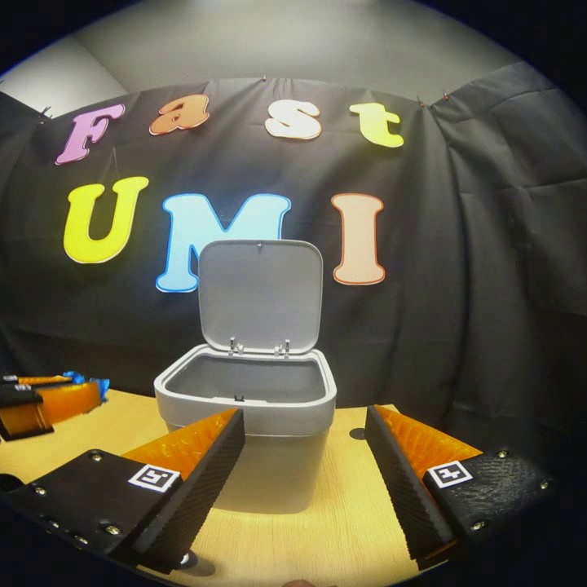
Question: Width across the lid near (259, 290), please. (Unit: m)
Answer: Around 0.187 meters across.

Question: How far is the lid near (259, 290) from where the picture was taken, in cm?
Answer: The depth is 38.1 centimeters.

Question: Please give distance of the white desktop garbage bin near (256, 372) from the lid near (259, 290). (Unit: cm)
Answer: They're about 14.8 centimeters apart.

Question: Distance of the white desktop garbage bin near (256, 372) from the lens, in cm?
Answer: 39.5 centimeters or so.

